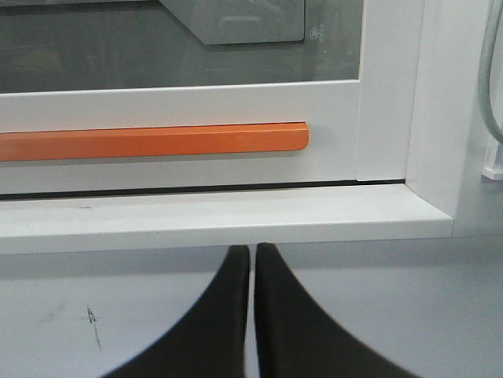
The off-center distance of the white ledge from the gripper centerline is 13 centimeters right.
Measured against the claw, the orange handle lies right.
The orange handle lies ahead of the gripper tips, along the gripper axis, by 28 centimeters.
